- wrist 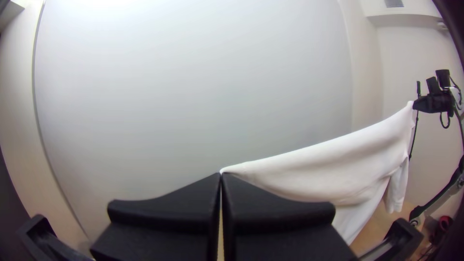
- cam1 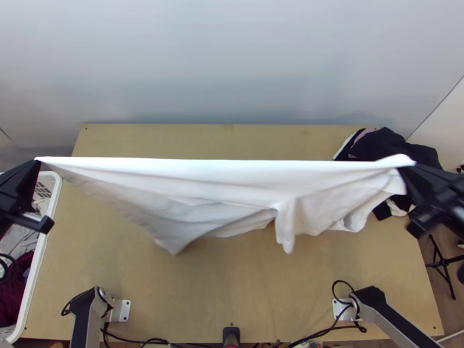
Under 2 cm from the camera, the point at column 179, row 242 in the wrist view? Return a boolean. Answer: false
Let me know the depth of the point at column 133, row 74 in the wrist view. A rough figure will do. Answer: ~54 cm
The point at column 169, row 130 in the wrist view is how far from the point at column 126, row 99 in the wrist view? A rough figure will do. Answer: ~21 cm
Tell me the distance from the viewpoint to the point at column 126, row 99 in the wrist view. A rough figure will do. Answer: ~55 cm
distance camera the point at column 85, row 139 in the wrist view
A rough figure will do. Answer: ~52 cm
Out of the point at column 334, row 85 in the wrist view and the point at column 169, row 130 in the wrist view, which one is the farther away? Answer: the point at column 334, row 85 in the wrist view
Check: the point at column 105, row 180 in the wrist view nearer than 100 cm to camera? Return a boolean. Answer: true
